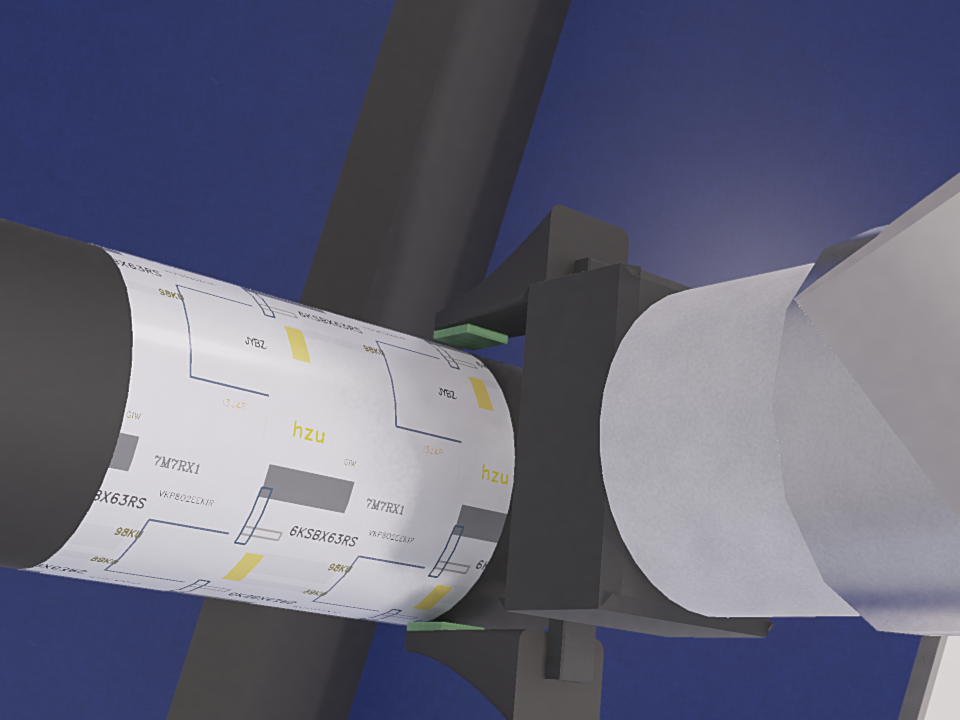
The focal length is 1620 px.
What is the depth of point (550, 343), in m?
0.370
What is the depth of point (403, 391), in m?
0.395
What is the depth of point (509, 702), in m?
0.375
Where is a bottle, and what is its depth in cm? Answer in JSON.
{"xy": [246, 444], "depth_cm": 36.1}
